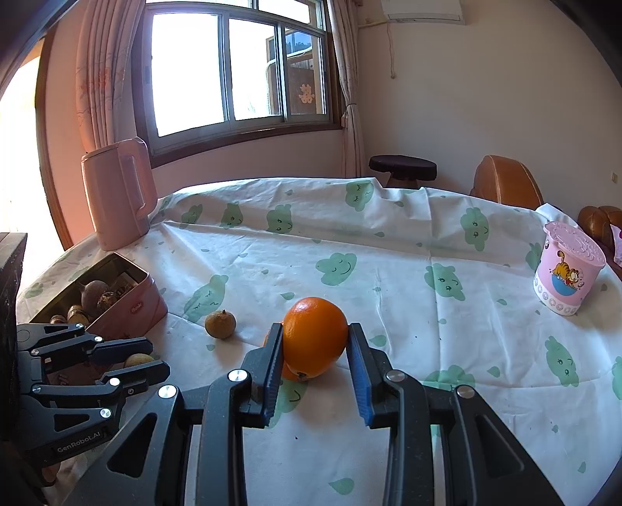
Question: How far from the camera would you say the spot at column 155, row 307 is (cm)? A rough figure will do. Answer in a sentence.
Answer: The camera is separated from the spot at column 155, row 307 by 20 centimetres.

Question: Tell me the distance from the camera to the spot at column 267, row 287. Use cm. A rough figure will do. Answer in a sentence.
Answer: The image puts the spot at column 267, row 287 at a depth of 25 centimetres.

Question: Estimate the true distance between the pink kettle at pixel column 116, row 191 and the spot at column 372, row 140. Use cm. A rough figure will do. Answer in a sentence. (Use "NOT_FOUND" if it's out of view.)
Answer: The segment joining the pink kettle at pixel column 116, row 191 and the spot at column 372, row 140 has a length of 236 centimetres.

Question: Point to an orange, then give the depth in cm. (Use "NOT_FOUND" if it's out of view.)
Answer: column 315, row 336, 10 centimetres

